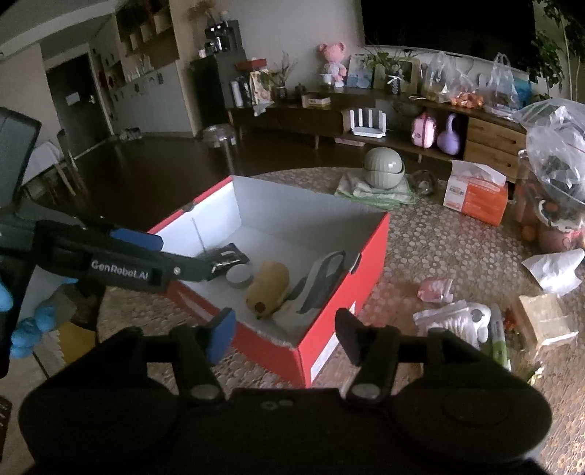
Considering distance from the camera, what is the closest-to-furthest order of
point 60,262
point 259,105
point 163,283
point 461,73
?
1. point 60,262
2. point 163,283
3. point 461,73
4. point 259,105

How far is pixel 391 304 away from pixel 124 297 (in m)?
0.429

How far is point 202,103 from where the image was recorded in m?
2.456

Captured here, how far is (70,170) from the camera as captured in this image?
256.2 cm

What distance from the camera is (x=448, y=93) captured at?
1188 millimetres

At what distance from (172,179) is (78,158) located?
3.270 meters

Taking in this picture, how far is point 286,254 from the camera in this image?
0.437 m

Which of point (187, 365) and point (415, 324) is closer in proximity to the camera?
point (187, 365)

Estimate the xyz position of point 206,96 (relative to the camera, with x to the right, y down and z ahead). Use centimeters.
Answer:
(-81.3, -154.1, 234.6)

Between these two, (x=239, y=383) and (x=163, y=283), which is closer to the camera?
(x=163, y=283)

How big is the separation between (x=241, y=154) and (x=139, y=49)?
2596 mm

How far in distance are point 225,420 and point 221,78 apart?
8.622 ft

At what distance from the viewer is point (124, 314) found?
1.251 ft

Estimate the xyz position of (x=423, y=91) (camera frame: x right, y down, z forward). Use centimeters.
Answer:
(83.6, -97.5, 131.4)

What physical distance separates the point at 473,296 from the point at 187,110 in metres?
3.122

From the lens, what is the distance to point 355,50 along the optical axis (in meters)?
1.562

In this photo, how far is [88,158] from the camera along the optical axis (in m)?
3.514

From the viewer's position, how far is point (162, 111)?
2892 millimetres

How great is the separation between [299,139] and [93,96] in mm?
4212

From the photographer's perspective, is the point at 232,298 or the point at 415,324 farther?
the point at 232,298

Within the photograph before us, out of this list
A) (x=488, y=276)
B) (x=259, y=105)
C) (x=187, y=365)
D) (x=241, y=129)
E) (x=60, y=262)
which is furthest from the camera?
(x=241, y=129)

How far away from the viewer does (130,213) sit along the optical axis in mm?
1777

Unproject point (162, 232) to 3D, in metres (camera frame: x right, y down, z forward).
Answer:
(-0.182, -0.025, 0.369)
